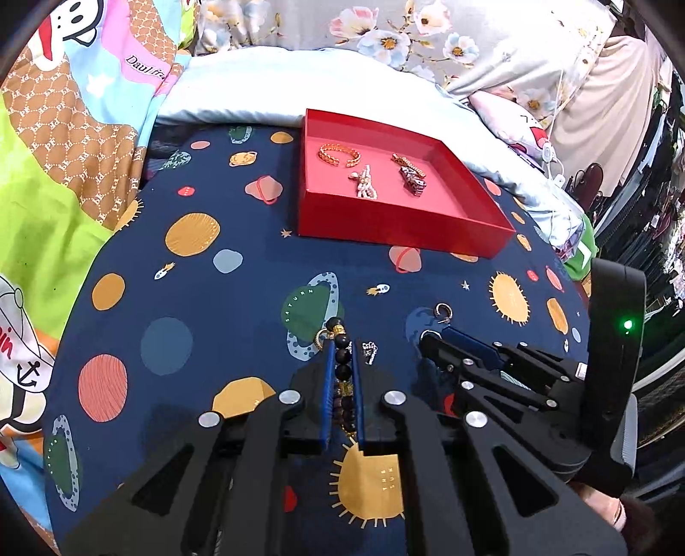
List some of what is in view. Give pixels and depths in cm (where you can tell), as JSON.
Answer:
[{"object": "dark bead bracelet", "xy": [342, 370]}, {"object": "pale blue pillow", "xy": [266, 86], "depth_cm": 41.1}, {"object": "small watch", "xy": [412, 175], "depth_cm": 34.4}, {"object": "red tray", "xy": [385, 226], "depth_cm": 23.3}, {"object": "gold bracelet", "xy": [338, 153]}]

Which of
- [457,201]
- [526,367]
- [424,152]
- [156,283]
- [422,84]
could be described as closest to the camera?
[526,367]

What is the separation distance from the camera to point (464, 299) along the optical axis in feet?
0.792

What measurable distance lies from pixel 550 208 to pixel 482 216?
447mm

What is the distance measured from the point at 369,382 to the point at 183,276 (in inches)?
6.55

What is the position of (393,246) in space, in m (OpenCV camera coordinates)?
(0.051, -0.032, 0.259)

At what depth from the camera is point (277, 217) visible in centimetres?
24.3

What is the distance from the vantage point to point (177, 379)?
0.439 feet

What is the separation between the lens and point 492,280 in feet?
0.884

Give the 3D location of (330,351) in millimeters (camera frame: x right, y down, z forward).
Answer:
(-5, 31, 109)

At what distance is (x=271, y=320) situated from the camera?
0.179m

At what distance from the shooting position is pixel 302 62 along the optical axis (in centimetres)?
68.6

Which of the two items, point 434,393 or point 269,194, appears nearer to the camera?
point 434,393

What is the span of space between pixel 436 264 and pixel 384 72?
992 millimetres

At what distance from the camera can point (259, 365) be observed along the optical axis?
0.517 feet

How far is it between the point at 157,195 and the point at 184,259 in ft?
0.362

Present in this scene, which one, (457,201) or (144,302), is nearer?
(144,302)

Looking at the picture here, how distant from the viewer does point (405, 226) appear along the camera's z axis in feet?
0.772
